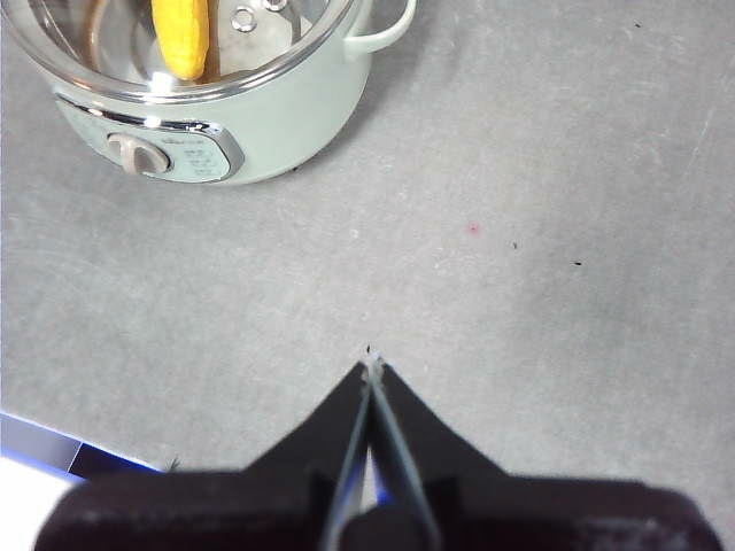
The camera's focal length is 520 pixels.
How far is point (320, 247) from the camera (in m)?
0.426
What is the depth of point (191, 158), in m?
0.350
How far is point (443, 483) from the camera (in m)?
0.065
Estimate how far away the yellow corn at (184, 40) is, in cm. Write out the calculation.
True span ~ 3.4 cm
Endpoints: (159, 40), (208, 40)
Span in pixels = 208 - 159 = 49 px
Distance = focal length * true span / span in pixels = 520 * 3.4 / 49 = 36.1 cm
